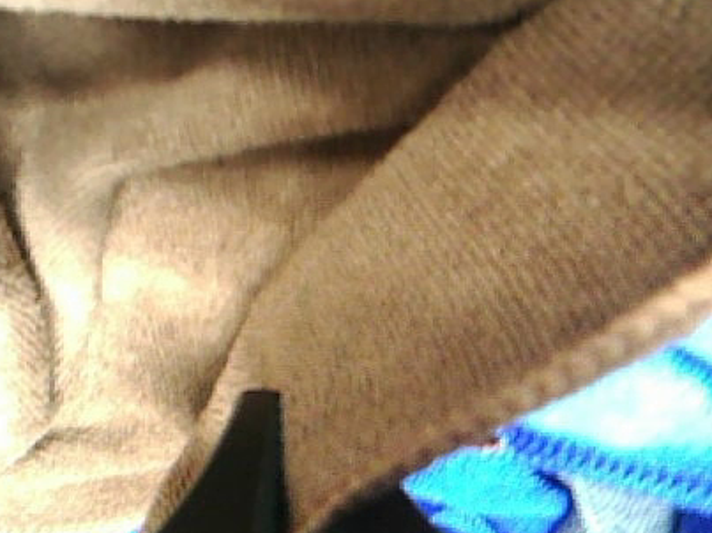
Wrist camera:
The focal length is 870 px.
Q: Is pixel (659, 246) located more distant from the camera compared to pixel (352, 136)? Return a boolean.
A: False
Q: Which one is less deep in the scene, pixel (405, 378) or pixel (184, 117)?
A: Pixel (405, 378).
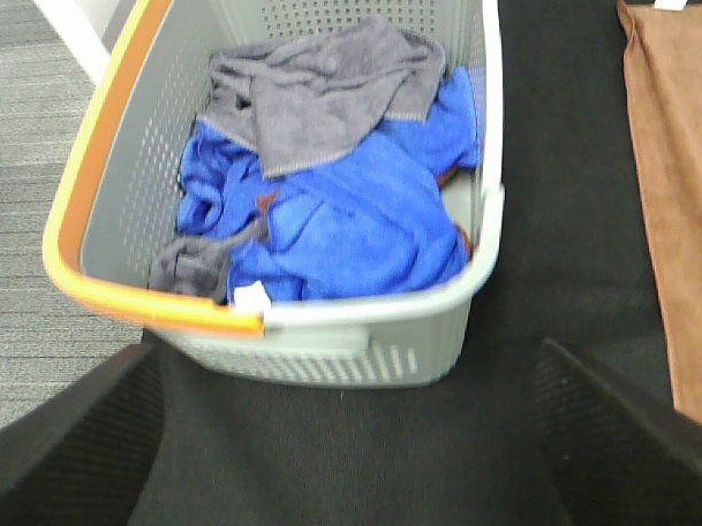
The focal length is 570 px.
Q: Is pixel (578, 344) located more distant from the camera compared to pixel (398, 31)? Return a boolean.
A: False
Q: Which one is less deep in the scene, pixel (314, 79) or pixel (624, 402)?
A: Pixel (624, 402).
